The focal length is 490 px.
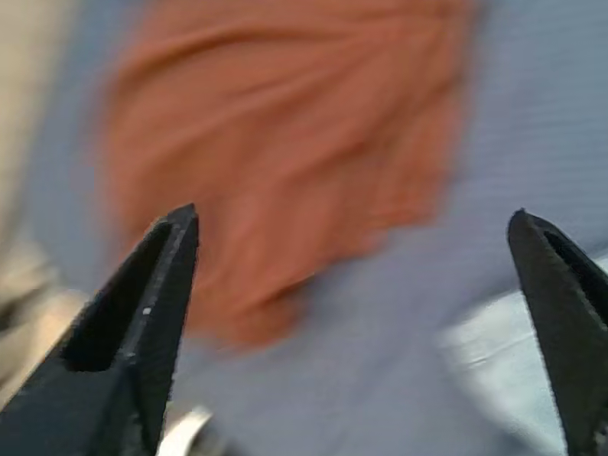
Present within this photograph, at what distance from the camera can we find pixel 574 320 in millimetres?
82

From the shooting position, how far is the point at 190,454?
0.415 m

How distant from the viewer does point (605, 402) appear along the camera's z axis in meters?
0.072

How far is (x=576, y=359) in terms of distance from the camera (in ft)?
0.268

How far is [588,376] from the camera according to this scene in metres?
0.078

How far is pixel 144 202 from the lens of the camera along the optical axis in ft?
1.221

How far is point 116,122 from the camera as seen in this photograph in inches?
15.13

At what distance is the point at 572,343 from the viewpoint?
0.083 meters
